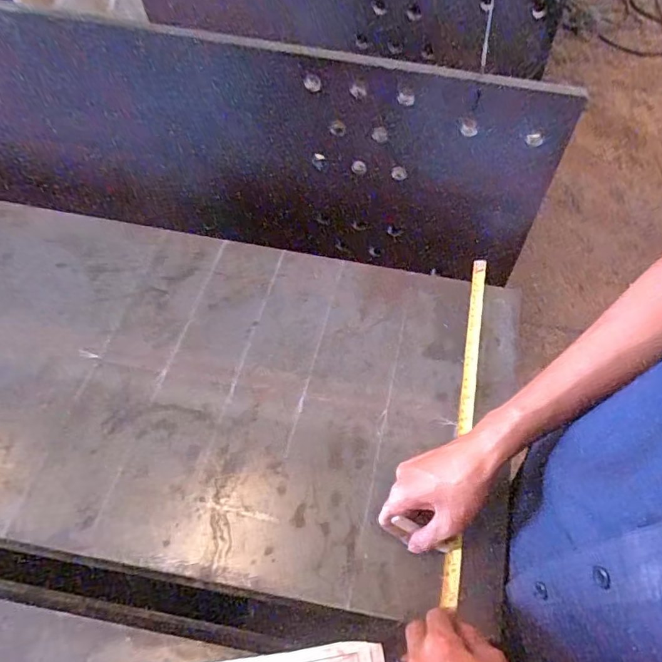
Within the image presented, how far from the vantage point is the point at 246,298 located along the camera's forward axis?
24.61 inches

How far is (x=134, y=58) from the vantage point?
0.786m

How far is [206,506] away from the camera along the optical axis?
0.490m

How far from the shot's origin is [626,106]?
193.8 cm

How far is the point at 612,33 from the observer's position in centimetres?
210.3

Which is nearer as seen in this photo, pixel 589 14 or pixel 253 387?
pixel 253 387

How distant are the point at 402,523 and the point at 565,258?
56.66 inches

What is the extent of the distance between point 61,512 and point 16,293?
0.966 ft

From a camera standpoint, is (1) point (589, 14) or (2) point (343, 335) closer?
(2) point (343, 335)

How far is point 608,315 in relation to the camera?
1.213ft

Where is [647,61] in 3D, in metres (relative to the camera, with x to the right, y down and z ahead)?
(1.385, -1.174, 2.070)

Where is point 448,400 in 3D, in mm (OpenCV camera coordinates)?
(134, 80, 535)

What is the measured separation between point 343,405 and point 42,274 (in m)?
0.415

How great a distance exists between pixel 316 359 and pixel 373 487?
162mm

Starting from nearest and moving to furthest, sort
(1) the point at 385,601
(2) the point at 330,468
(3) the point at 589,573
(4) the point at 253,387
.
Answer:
(3) the point at 589,573, (1) the point at 385,601, (2) the point at 330,468, (4) the point at 253,387

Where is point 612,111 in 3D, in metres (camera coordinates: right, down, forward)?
(1.132, -0.874, 1.900)

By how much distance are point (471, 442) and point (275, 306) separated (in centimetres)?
30.8

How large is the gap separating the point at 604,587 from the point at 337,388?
0.334 metres

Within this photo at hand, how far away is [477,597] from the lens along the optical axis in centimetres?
43.0

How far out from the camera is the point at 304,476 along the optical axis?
1.645ft

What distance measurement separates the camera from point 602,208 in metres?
1.699

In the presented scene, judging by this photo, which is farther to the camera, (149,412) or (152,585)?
(149,412)

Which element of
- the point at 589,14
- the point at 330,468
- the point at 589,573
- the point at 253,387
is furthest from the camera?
the point at 589,14
